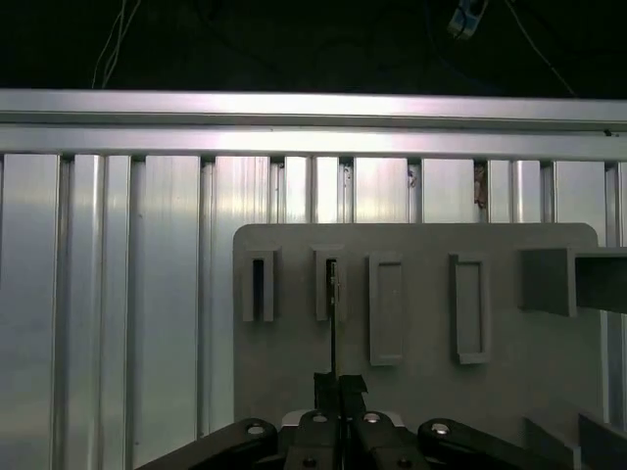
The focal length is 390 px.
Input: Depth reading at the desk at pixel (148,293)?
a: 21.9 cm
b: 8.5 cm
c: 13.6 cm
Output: a
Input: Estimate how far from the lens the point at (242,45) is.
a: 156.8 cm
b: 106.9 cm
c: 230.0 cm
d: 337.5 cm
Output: b
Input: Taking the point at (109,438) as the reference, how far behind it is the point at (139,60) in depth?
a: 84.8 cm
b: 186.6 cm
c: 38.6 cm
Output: a
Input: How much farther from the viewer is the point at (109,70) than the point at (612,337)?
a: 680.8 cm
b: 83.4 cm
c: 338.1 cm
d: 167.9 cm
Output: b
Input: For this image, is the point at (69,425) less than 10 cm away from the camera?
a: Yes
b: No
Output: b
